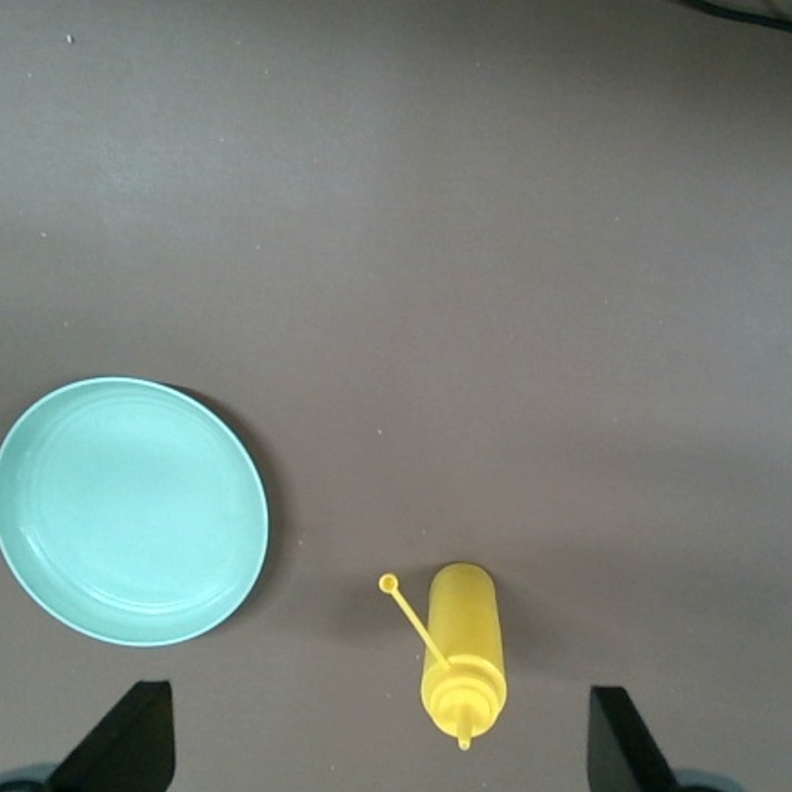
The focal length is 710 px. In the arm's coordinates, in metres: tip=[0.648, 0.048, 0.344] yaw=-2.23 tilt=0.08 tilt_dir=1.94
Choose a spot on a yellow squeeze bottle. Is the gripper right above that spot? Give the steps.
Yellow squeeze bottle: pixel (462, 679)
Spot straight below the gripper: (433, 438)
Gap right in the image ≈ 0.019 m
Gap up in the image ≈ -0.108 m
Image right, in the arm's axes = (cos(yaw), sin(yaw)) = (cos(-2.23), sin(-2.23)) = (-0.612, -0.790)
Image up, in the arm's axes = (-sin(yaw), cos(yaw)) = (0.790, -0.612)
Move = gap right · image right + gap up · image up = 0.019 · (-0.612, -0.790) + (-0.108) · (0.790, -0.612) = (-0.097, 0.051) m
Goal = tip + move = (0.648, 0.048) + (-0.097, 0.051) = (0.551, 0.099) m
Distance to move = √((-0.097)² + 0.051²) = 0.110 m
Lined up (within 0.02 m)? 0.110 ≥ 0.02, so no
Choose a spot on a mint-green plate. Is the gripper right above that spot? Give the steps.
Mint-green plate: pixel (125, 495)
Spot straight below the gripper: (433, 438)
Gap right in the image ≈ -0.223 m
Gap up in the image ≈ -0.040 m
Image right, in the arm's axes = (cos(yaw), sin(yaw)) = (cos(-2.23), sin(-2.23)) = (-0.612, -0.790)
Image up, in the arm's axes = (-sin(yaw), cos(yaw)) = (0.790, -0.612)
Move = gap right · image right + gap up · image up = -0.223 · (-0.612, -0.790) + (-0.040) · (0.790, -0.612) = (0.105, 0.201) m
Goal = tip + move = (0.648, 0.048) + (0.105, 0.201) = (0.753, 0.249) m
Distance to move = √(0.105² + 0.201²) = 0.227 m
Lined up (within 0.02 m)? 0.227 ≥ 0.02, so no
